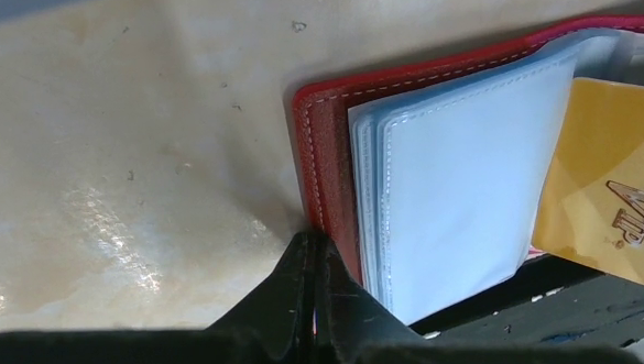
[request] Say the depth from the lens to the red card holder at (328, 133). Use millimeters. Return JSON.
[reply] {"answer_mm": 117}
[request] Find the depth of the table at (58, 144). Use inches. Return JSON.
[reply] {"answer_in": 4.0}
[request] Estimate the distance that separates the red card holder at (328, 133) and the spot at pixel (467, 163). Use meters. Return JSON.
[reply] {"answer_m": 0.039}
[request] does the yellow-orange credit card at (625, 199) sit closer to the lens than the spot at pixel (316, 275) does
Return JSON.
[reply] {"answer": false}
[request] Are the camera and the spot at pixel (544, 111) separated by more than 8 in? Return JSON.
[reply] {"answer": false}
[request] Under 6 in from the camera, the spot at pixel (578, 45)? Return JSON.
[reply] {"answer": true}
